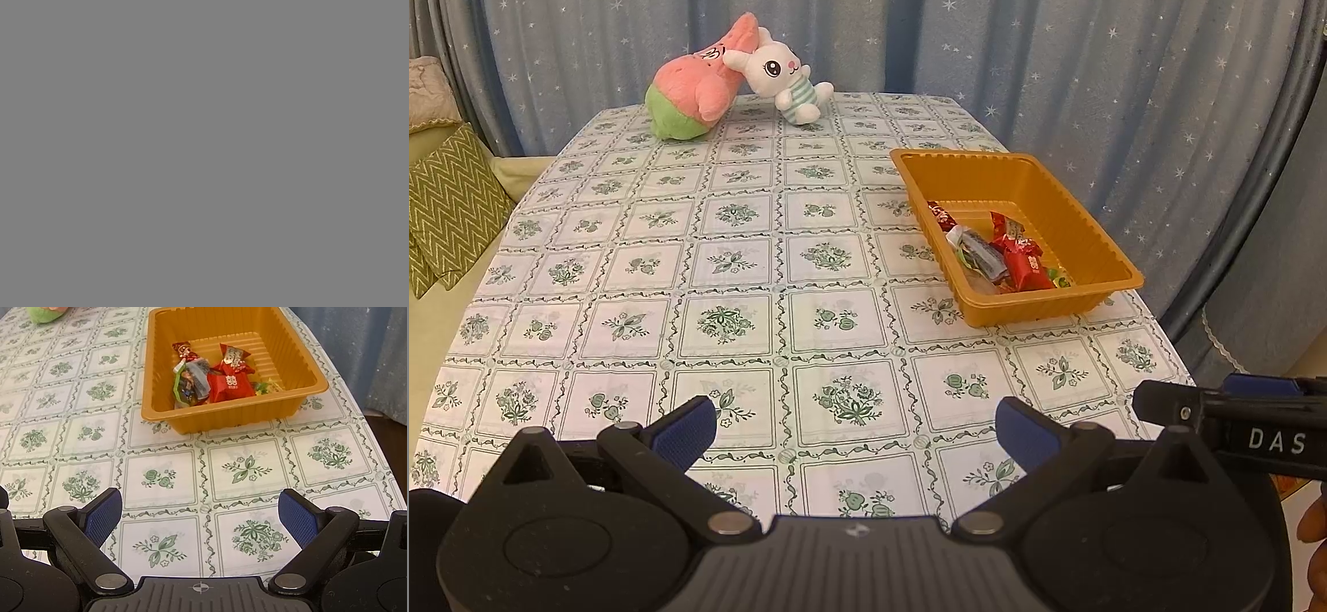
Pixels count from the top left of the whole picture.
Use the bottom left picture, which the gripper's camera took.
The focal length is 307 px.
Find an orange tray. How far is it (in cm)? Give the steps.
Location: (299, 342)
Opposite edges: (144, 375), (308, 350)
Span in pixels = √((308 - 144)² + (375 - 350)²) = 166 px
Physical span ≈ 21.6 cm
Depth = focal length · physical span / span in pixels = 307 · 21.6 / 166 = 39.9 cm
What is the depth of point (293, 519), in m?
0.11
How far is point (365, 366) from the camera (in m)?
1.04
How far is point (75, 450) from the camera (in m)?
0.39
